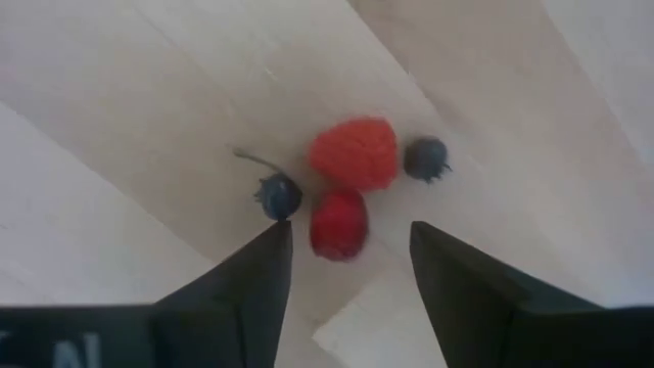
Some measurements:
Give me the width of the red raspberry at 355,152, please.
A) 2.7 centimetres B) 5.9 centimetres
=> A
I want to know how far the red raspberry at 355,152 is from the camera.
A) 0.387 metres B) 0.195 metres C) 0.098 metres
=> C
